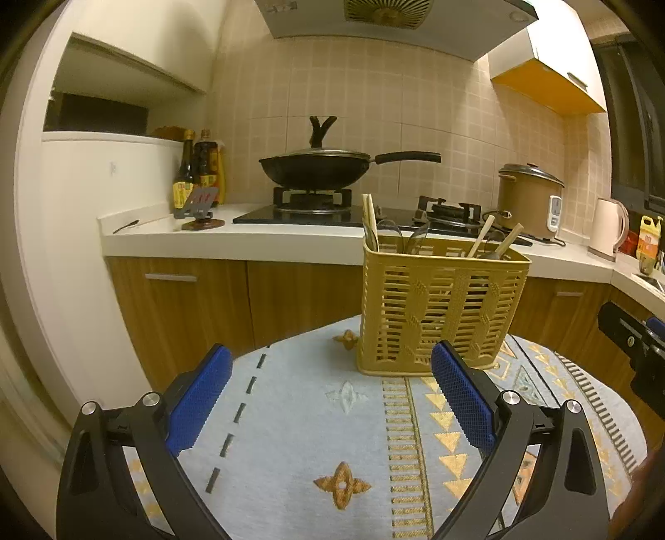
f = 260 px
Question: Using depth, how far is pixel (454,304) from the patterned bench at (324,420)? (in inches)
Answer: 6.6 in

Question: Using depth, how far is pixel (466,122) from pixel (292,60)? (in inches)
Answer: 29.9 in

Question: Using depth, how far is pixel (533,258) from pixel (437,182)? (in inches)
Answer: 23.9 in

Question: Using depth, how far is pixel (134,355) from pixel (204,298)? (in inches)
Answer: 14.1 in

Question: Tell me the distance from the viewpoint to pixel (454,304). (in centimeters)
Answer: 23.0 cm

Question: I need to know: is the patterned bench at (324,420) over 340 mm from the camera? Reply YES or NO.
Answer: NO

